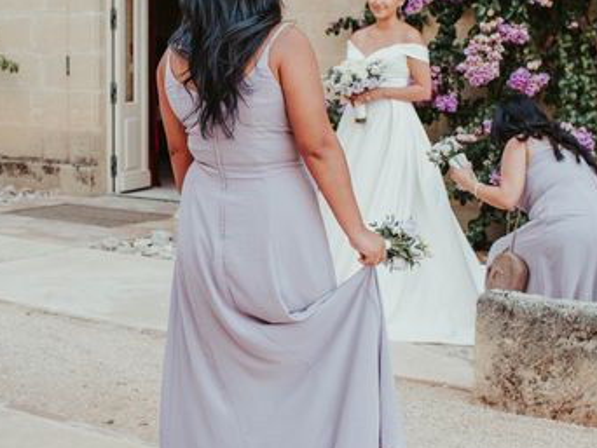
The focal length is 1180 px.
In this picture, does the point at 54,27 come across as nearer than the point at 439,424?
No

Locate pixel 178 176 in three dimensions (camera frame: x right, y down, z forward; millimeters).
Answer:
(-340, -134, 3351)

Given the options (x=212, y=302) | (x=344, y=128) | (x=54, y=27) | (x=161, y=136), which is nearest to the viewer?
(x=212, y=302)

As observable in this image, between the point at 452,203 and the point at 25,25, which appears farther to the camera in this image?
the point at 25,25

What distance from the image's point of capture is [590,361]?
466 centimetres

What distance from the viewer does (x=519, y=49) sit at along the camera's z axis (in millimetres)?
8010

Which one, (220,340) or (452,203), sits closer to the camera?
(220,340)

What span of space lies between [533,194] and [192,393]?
2838 millimetres

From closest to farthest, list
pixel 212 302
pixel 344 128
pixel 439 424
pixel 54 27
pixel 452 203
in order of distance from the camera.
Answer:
pixel 212 302 < pixel 439 424 < pixel 344 128 < pixel 452 203 < pixel 54 27

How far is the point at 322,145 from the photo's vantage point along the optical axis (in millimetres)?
3047

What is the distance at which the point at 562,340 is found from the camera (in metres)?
4.72

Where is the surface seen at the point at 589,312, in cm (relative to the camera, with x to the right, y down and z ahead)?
(111, 34, 466)

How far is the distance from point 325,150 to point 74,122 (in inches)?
325

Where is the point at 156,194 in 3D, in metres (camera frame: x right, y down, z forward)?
(-1.33, -0.28, 11.01)

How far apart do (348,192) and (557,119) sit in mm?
4960

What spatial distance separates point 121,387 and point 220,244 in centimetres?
220

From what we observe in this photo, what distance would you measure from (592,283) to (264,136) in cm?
275

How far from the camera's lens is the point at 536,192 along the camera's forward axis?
5554 mm

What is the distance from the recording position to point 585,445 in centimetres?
450

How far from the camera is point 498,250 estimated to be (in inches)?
225

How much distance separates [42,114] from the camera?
1118cm

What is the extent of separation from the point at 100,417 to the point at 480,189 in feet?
6.64

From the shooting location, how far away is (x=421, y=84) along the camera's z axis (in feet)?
22.4
